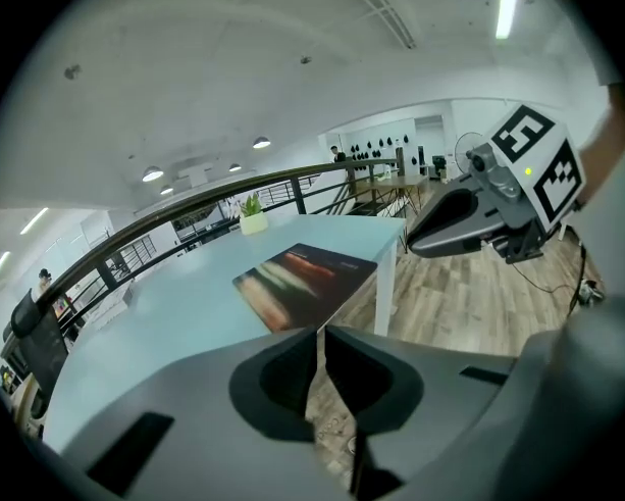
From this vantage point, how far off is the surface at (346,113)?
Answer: Around 292.5 cm.
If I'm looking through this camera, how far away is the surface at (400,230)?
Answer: 38.0 cm, roughly.
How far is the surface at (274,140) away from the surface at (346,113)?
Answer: I'd say 271.3 cm.
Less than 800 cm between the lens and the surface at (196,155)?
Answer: Yes.
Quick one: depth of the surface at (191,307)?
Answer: Approximately 26.1 cm.
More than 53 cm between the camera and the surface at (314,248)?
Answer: No.
